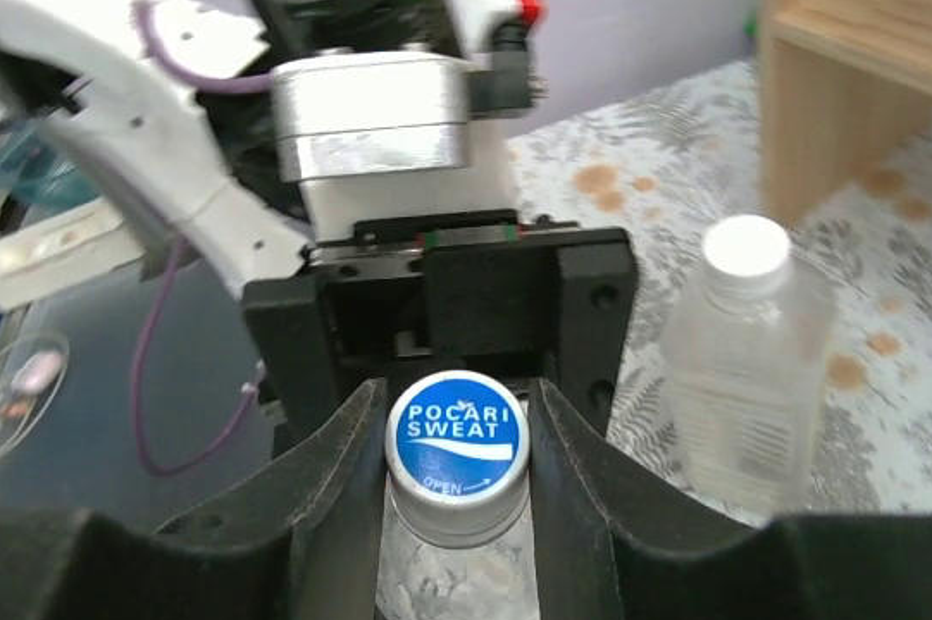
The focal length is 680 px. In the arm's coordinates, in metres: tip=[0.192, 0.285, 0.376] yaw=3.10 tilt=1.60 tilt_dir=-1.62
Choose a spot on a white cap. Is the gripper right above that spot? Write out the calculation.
White cap: pixel (457, 427)
Spot straight below the gripper: below the image
Error right in the image ≈ 0.005 m
Error up in the image ≈ -0.018 m, after correcting for the viewing angle (in raw pixels, the point is above the landing spot)
Image right, in the arm's axes = (cos(yaw), sin(yaw)) = (cos(3.10), sin(3.10)) = (-0.999, 0.042)
Image up, in the arm's axes = (-sin(yaw), cos(yaw)) = (-0.042, -0.999)
Move = error right * image right + error up * image up = 0.005 * (-0.999, 0.042) + (-0.018) * (-0.042, -0.999) = (-0.004, 0.018) m
New position = tip + move = (0.192, 0.285) + (-0.004, 0.018) = (0.188, 0.303) m
Length of the move = sqrt((-0.004)^2 + 0.018^2) = 0.018 m
Lined up (within 0.02 m)? 0.018 < 0.02, so yes
